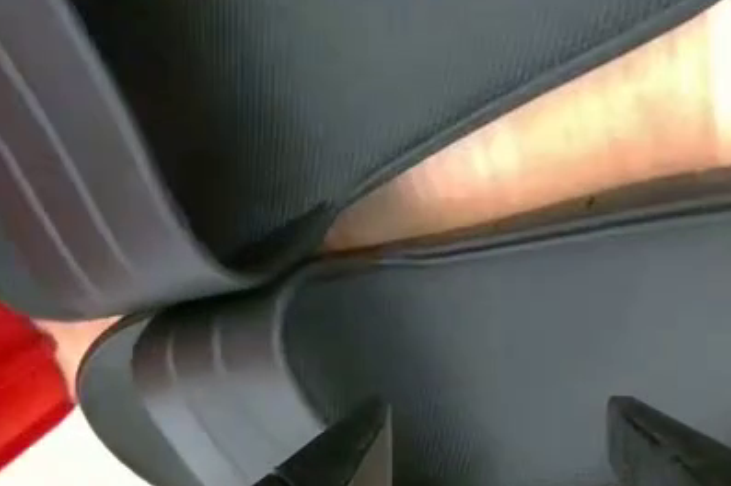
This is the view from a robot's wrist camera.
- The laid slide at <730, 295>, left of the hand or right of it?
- Right, no doubt.
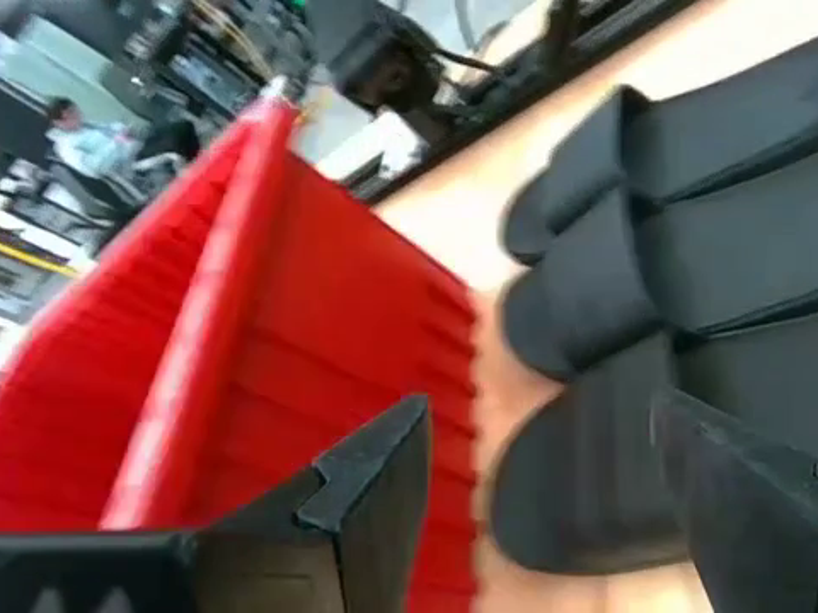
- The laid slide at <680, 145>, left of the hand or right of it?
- Right, no doubt.
